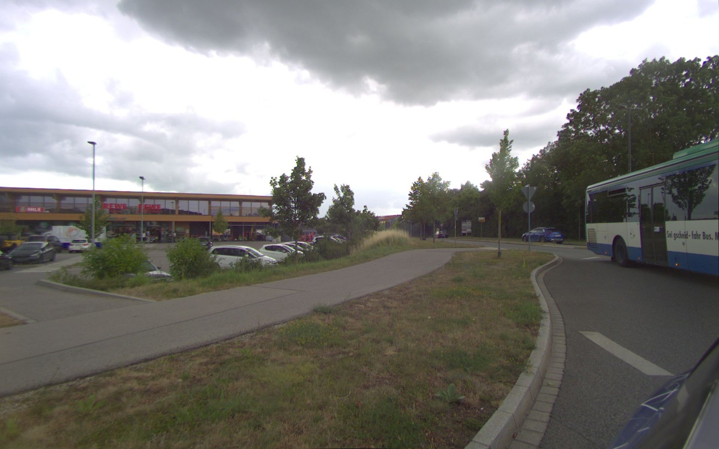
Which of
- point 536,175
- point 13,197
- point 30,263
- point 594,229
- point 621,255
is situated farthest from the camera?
point 13,197

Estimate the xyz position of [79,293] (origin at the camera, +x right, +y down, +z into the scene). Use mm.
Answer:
(-6424, 1648, 8664)

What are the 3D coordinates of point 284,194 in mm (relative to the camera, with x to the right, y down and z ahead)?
(-3501, -1237, 18565)

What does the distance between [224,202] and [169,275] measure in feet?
200

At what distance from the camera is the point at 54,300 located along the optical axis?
25.0 feet

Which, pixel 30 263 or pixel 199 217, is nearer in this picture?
pixel 30 263

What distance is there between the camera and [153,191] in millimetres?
62293

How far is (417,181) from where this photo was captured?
39.2m

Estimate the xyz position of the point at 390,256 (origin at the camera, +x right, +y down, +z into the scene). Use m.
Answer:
(1.57, 1.57, 16.58)

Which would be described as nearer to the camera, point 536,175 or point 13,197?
point 536,175

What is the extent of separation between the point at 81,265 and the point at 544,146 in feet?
217

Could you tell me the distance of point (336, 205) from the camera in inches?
1373

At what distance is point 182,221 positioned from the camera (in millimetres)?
62176

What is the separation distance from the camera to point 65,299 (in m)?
7.76

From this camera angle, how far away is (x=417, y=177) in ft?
129

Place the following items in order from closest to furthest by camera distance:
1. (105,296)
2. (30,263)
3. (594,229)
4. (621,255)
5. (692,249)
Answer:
(105,296) → (692,249) → (621,255) → (594,229) → (30,263)

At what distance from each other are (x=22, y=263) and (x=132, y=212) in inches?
1578

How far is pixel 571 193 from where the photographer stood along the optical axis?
136 ft

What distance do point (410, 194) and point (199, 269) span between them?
30.5m

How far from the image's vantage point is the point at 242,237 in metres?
66.0

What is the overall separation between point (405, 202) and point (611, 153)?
21361 mm

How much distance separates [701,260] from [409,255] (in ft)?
33.9

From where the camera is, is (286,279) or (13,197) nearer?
(286,279)
